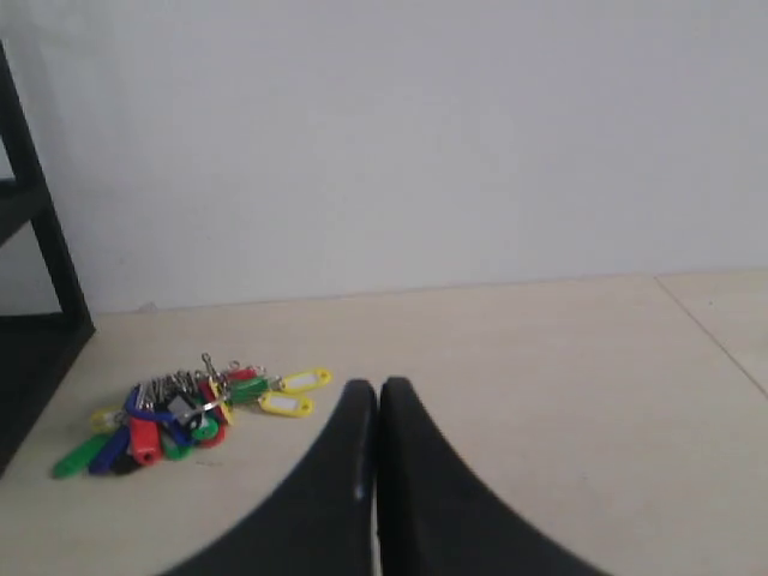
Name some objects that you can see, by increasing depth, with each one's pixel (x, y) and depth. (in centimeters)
colorful key tag: [125, 465]; 47.6 cm
colorful key tag: [144, 444]; 48.3 cm
colorful key tag: [77, 460]; 48.4 cm
colorful key tag: [118, 443]; 48.6 cm
colorful key tag: [172, 450]; 48.9 cm
colorful key tag: [173, 430]; 49.2 cm
colorful key tag: [209, 430]; 49.5 cm
colorful key tag: [181, 406]; 50.3 cm
colorful key tag: [107, 420]; 51.2 cm
colorful key tag: [205, 391]; 52.2 cm
colorful key tag: [273, 402]; 53.2 cm
colorful key tag: [243, 391]; 53.8 cm
colorful key tag: [304, 382]; 56.0 cm
colorful key tag: [235, 373]; 56.1 cm
black shelf: [36, 352]; 60.0 cm

